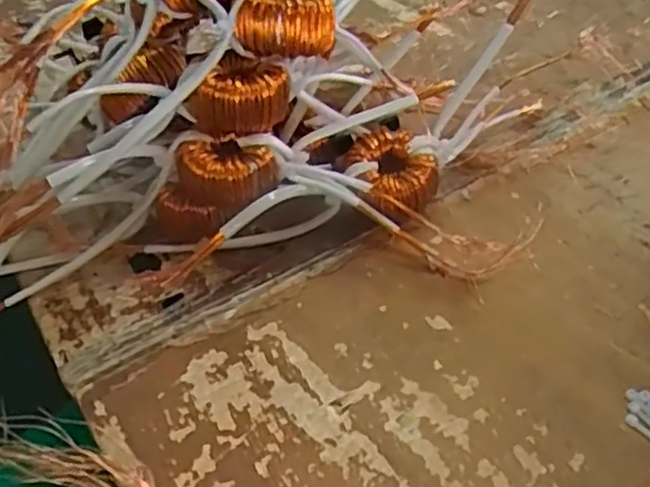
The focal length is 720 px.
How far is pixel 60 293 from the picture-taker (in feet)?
1.922

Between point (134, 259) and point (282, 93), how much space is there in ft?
0.617

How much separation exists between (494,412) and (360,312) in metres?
0.127

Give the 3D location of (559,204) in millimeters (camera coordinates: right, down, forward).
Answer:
(203, -34, 618)

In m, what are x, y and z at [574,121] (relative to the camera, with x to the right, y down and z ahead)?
(0.244, -0.119, 0.698)

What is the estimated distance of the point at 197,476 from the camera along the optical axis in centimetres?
46.7

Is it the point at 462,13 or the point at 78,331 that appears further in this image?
the point at 462,13

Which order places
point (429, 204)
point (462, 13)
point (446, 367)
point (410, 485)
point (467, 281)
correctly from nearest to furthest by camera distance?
point (410, 485), point (446, 367), point (467, 281), point (429, 204), point (462, 13)

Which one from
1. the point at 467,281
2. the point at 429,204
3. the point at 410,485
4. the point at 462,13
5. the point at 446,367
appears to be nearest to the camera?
the point at 410,485

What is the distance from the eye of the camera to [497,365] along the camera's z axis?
50.8 cm

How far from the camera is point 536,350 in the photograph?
0.513 meters

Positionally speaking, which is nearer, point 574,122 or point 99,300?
point 99,300

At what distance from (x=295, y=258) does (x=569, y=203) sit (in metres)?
0.243

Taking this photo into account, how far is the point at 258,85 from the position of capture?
538 mm

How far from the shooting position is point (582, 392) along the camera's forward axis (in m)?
0.487

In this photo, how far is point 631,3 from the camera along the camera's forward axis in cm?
86.8

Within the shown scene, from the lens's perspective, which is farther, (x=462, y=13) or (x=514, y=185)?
(x=462, y=13)

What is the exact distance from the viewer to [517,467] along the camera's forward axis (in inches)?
17.81

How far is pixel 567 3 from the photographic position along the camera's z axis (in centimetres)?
88.9

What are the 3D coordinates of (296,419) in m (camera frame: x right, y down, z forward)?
(-0.020, 0.120, 0.491)

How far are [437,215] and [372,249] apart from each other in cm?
7.2

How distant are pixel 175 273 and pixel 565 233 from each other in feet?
1.047

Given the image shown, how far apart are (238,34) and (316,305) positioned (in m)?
0.218
